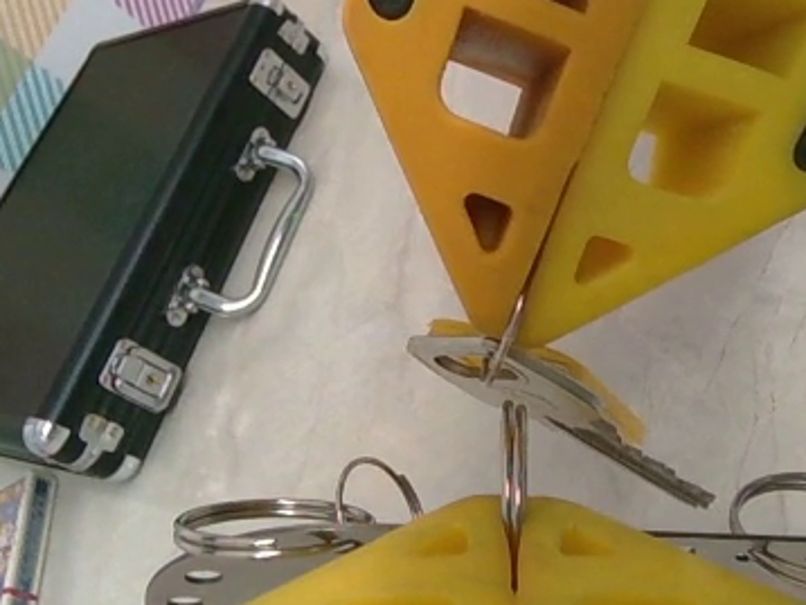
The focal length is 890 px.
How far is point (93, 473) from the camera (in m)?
0.448
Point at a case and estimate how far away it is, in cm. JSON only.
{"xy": [48, 358], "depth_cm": 45.3}
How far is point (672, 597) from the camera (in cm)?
7.2
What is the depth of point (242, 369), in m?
0.471
